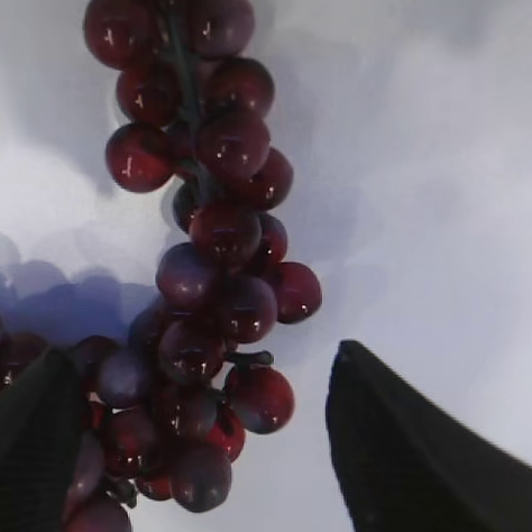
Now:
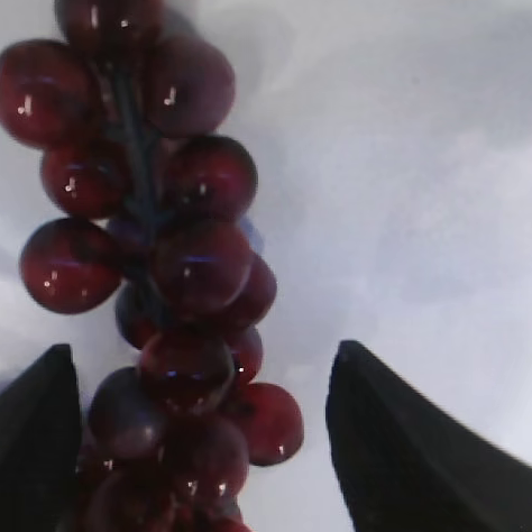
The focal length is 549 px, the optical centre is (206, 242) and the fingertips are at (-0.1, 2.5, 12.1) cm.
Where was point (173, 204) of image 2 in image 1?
[211, 109]
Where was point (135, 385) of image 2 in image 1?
[188, 249]
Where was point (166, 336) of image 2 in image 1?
[210, 206]
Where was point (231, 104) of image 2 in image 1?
[252, 32]
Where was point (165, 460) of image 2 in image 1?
[214, 309]
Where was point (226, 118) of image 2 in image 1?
[248, 43]
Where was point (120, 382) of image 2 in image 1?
[178, 249]
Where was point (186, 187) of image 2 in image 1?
[221, 96]
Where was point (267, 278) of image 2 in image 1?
[285, 165]
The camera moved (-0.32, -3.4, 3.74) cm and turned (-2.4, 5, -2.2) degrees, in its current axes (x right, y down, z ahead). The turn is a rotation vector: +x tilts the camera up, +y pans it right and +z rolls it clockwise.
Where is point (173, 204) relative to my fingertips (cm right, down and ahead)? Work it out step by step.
Match in image 1: (211, 109)
Lens distortion: small
Corrected for the turn = (211, 109) rotated by (2.4, -5, 2.2) degrees = (168, 83)
Shift in y = 83 - 204 = -121 px
Pixels from centre = 83 - 242 = -159 px
Depth = (focal length × move down - pixels from centre × move ahead) / shift = (549 × (-3.4) - (-159) × 3.74) / (-121) = (-1866.6 - (-594.66)) / (-121) = -1271.94 / (-121) = 10.5 cm
Right of the camera = (x - centre x) × depth / focal length = (173 - 206) × 10.5 / 549 = -0.6 cm
Down from the camera = (y - centre y) × depth / focal length = (204 - 242) × 10.5 / 549 = -0.7 cm
From the fingertips = (right, down, depth) - fingertips = (-0.6, -0.7, 10.5) - (-0.1, 2.5, 12.1) = (-0.5, -3.2, -1.6) cm
Between the fingers? no
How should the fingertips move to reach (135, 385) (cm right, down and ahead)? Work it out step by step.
Match in image 1: (188, 249)
Lens distortion: small
Corrected for the turn = (188, 249) rotated by (2.4, -5, 2.2) degrees = (140, 224)
Shift in y = 224 - 385 = -161 px
Pixels from centre = 224 - 242 = -18 px
Depth = (focal length × move down - pixels from centre × move ahead) / shift = (549 × (-3.4) - (-18) × 3.74) / (-161) = (-1866.6 - (-67.32)) / (-161) = -1799.28 / (-161) = 11.2 cm
Right of the camera = (x - centre x) × depth / focal length = (135 - 206) × 11.2 / 549 = -1.4 cm
Down from the camera = (y - centre y) × depth / focal length = (385 - 242) × 11.2 / 549 = 2.9 cm
From the fingertips = (right, down, depth) - fingertips = (-1.4, 2.9, 11.2) - (-0.1, 2.5, 12.1) = (-1.3, 0.4, -0.9) cm
Between the fingers? yes
